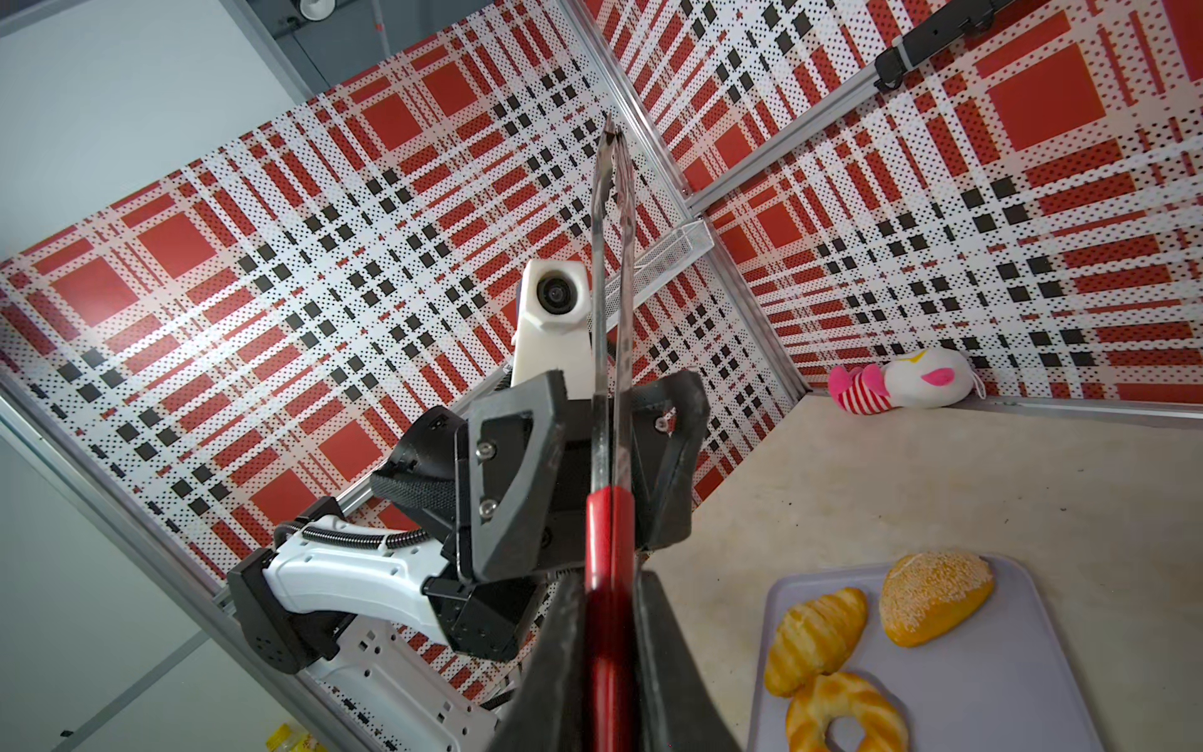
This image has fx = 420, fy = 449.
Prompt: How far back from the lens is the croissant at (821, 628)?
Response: 17.5 in

